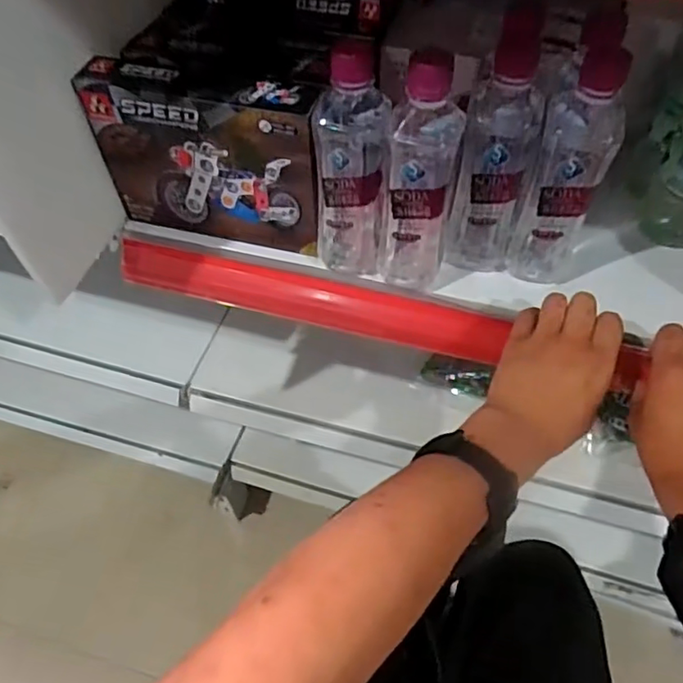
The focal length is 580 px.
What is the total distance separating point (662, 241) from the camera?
0.569 meters

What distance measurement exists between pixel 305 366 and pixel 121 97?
1.495 feet

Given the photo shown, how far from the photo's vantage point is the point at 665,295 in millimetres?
516

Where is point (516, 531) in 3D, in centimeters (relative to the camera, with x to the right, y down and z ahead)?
(28.8, 31.2, 96.1)

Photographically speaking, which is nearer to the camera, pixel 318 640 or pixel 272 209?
pixel 318 640

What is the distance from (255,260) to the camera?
57.4cm

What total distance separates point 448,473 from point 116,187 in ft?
1.364

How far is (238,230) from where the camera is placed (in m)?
0.554

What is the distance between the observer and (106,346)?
83.5cm

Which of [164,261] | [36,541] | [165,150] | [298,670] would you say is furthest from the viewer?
[36,541]

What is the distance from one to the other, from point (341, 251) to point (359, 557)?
0.314 meters

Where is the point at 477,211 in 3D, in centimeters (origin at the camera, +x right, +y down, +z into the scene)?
(11.6, -11.1, 49.9)

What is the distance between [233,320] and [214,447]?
35.8 cm

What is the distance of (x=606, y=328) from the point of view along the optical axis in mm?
447

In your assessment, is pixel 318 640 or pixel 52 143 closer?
pixel 318 640

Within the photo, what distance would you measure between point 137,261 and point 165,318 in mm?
273

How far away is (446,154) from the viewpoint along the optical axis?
0.423m

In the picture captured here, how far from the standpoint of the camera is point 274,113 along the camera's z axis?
0.444m

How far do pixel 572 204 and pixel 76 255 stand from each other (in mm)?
423

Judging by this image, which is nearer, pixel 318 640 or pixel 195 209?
pixel 318 640

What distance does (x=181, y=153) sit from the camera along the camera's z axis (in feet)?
1.633

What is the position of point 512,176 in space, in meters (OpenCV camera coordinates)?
(0.136, -0.131, 0.464)

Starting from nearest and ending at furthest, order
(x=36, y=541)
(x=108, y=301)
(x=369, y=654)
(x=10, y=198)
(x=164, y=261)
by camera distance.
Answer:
(x=369, y=654)
(x=10, y=198)
(x=164, y=261)
(x=108, y=301)
(x=36, y=541)
